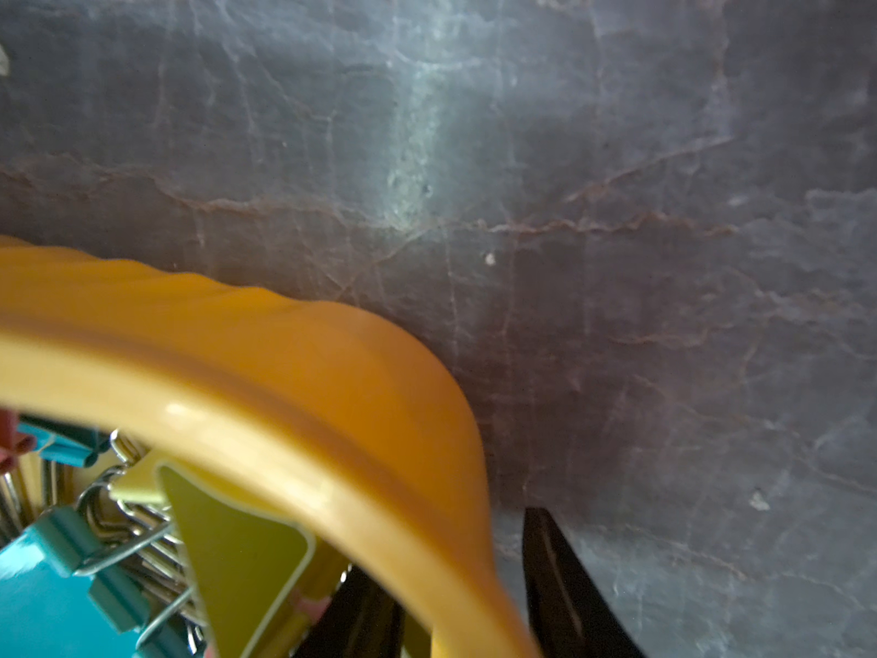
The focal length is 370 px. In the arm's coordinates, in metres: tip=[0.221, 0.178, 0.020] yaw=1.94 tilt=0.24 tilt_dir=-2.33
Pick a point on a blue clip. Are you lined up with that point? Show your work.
Blue clip: at (70, 444)
Going straight down, the gripper lands at: (468, 499)
Gap right in the image ≈ -0.106 m
Gap up in the image ≈ 0.019 m
Image right, in the arm's axes = (cos(yaw), sin(yaw)) = (cos(1.94), sin(1.94)) = (-0.361, 0.933)
Image up, in the arm's axes = (-sin(yaw), cos(yaw)) = (-0.933, -0.361)
Move = gap right · image right + gap up · image up = -0.106 · (-0.361, 0.933) + 0.019 · (-0.933, -0.361) = (0.021, -0.106) m
Goal = tip + move = (0.221, 0.178) + (0.021, -0.106) = (0.242, 0.072) m
Distance to move = √(0.021² + (-0.106)²) = 0.108 m
Lined up (within 0.02 m)? 0.108 ≥ 0.02, so no
